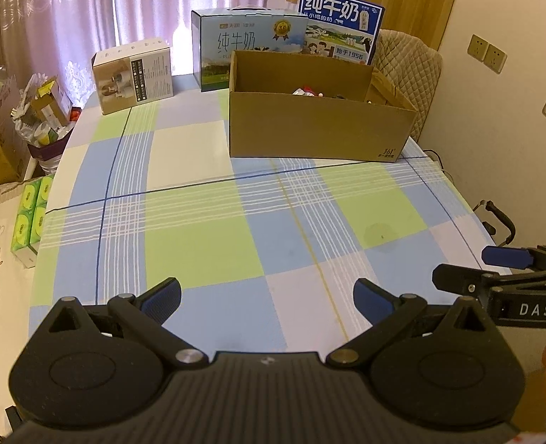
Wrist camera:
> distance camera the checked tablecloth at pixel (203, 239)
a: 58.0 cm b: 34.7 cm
b: 34.7 cm
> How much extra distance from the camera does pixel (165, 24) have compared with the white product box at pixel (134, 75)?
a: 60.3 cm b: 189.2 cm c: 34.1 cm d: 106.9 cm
a: 60.3 cm
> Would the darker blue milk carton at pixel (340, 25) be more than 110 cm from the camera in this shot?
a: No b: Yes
a: No
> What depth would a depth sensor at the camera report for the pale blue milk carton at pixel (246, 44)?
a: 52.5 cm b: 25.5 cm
a: 52.5 cm
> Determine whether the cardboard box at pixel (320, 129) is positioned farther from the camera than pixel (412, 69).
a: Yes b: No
b: No
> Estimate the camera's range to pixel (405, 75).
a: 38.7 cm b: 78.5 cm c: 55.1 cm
b: 78.5 cm
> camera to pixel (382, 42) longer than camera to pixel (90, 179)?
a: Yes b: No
a: Yes
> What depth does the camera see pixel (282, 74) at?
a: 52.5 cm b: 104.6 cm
a: 52.5 cm
